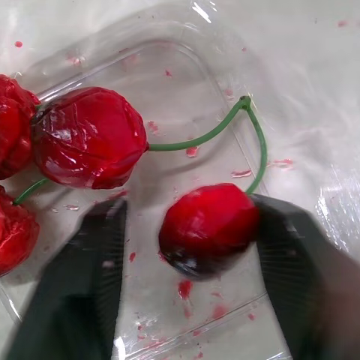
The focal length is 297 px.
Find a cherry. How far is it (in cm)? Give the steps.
Pixel: (210, 224)
Opposite edges: (170, 265), (244, 192)
Apparent span = √((244 − 170)² + (265 − 192)²) = 104 px
Physical span ≈ 3.0 cm
Depth = focal length × physical span / apparent span = 297 × 3.0 / 104 = 8.6 cm
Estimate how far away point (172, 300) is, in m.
0.11
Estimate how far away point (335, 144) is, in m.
0.11
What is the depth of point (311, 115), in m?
0.11
